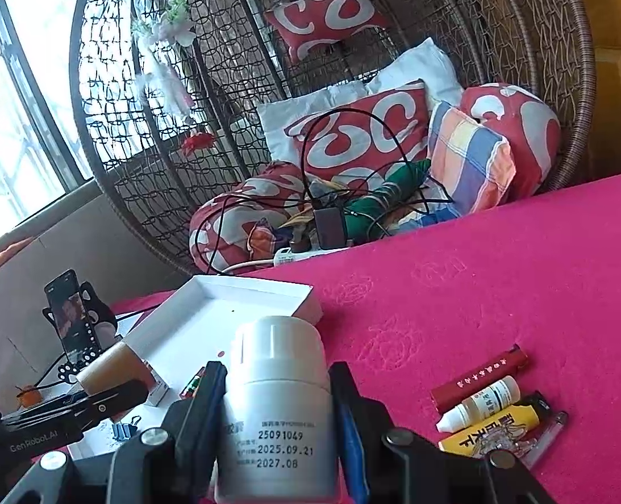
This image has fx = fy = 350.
The distance between the camera and the spot at pixel (354, 257) comes out to 0.471 m.
From the viewpoint of this photo, the spot at pixel (19, 110) is 0.696 m away.
Between the spot at pixel (224, 41) and the spot at pixel (392, 265), the one more in the foreground is the spot at pixel (392, 265).
The range from the camera to the spot at pixel (219, 107) is 0.926 m.
The estimated distance from the spot at pixel (224, 41) to the spot at pixel (354, 257) is 0.804 m.
In camera coordinates, the spot at pixel (389, 25) has a depth of 0.822 m.
